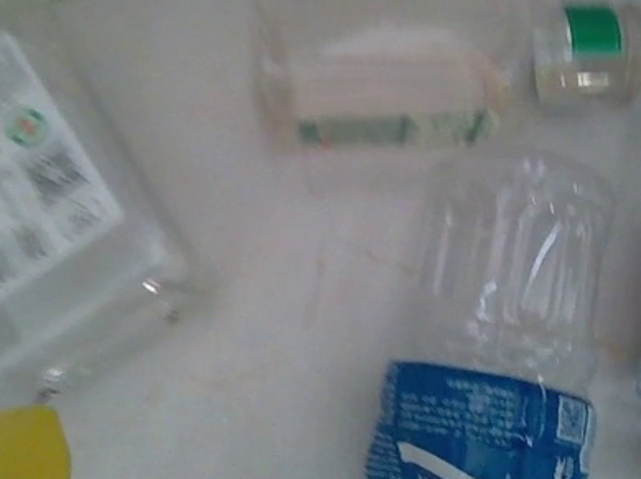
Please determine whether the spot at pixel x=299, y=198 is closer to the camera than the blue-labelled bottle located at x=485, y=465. no
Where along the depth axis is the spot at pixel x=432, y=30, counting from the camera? 239 mm
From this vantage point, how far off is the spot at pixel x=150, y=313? 210 mm
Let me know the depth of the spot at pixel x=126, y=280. 203 mm
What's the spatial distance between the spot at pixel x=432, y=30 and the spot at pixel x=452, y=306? 106 mm
